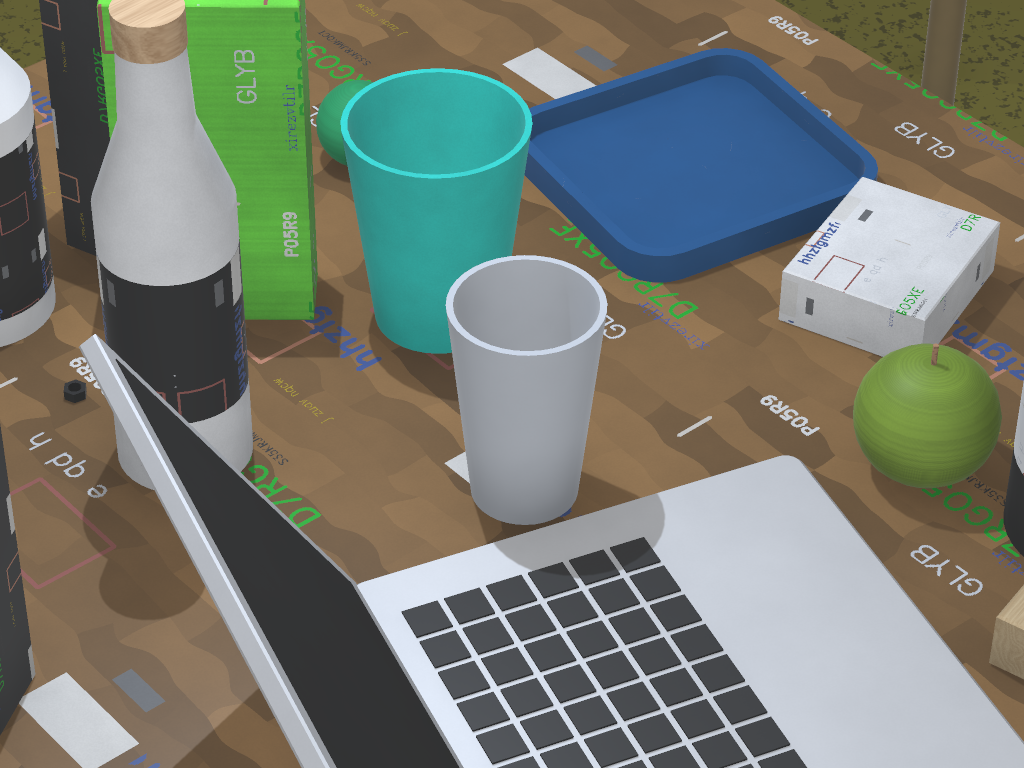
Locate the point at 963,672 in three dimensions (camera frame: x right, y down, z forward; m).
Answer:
(0.182, 0.116, 1.178)

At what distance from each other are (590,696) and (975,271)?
32.9 centimetres

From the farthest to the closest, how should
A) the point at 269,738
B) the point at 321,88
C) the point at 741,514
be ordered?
1. the point at 321,88
2. the point at 741,514
3. the point at 269,738

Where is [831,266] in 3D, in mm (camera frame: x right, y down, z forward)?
(148, -54, 1353)

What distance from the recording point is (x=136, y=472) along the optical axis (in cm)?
127.6

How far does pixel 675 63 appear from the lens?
4.944ft

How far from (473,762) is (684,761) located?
8.2 cm

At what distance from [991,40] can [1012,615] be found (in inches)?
68.01

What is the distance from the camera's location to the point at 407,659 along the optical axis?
1181 mm

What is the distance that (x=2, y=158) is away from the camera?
4.237 ft

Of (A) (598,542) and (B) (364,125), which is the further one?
(B) (364,125)

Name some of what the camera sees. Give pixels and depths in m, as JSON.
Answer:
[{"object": "bottle", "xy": [170, 239], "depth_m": 1.187}, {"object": "cup", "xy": [432, 210], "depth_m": 1.284}]

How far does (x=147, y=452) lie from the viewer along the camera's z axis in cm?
103.0

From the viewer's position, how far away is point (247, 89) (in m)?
1.284

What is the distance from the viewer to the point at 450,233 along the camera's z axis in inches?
50.98

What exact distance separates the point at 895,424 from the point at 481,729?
232mm

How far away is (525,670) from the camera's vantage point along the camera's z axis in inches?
46.29

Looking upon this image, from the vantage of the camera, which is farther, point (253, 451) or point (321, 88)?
point (321, 88)
